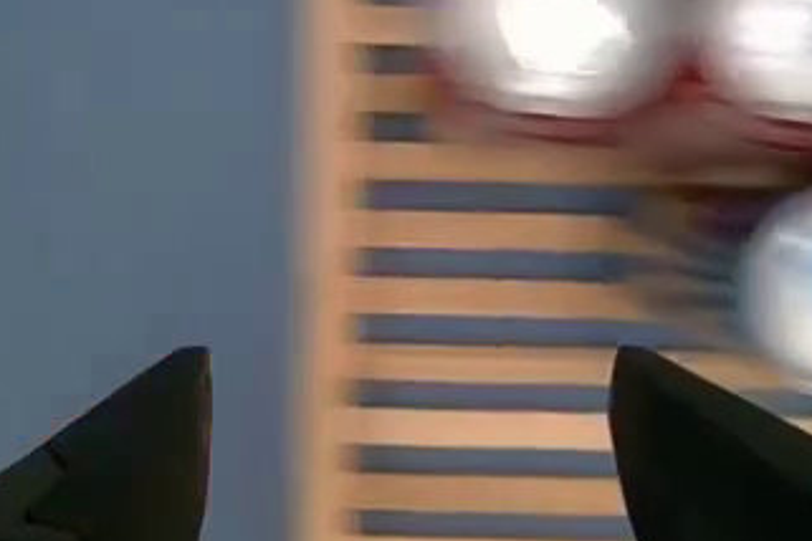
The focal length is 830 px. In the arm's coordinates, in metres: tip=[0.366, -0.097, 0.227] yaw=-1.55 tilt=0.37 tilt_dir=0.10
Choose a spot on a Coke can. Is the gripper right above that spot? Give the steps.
Coke can: pixel (562, 3)
Where the gripper would land: (385, 301)
Error right in the picture: about 0.042 m
Error up in the picture: about 0.081 m
Picture right, in the arm's axes = (cos(yaw), sin(yaw)) = (cos(-1.55), sin(-1.55)) = (0.021, -1.000)
Picture up, in the arm's axes = (-sin(yaw), cos(yaw)) = (1.000, 0.021)
Move = error right * picture right + error up * picture up = 0.042 * (0.021, -1.000) + 0.081 * (1.000, 0.021) = (0.082, -0.040) m
Target = tip + move = (0.366, -0.097) + (0.082, -0.040) = (0.448, -0.137) m
Length of the move = sqrt(0.082^2 + (-0.040)^2) = 0.091 m
Lined up (within 0.02 m)? 0.091 >= 0.02, so no
